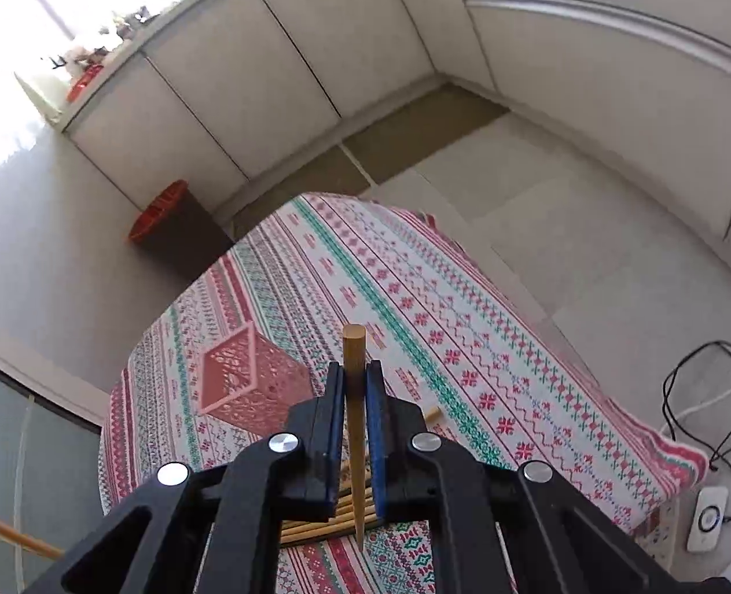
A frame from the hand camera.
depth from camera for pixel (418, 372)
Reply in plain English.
The range from the camera to pixel (418, 372) is 33.6 cm.
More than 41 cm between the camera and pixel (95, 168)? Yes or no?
Yes.
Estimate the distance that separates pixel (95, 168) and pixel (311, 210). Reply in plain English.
A straight line from pixel (95, 168) to pixel (311, 210) would be 98.3 cm long.
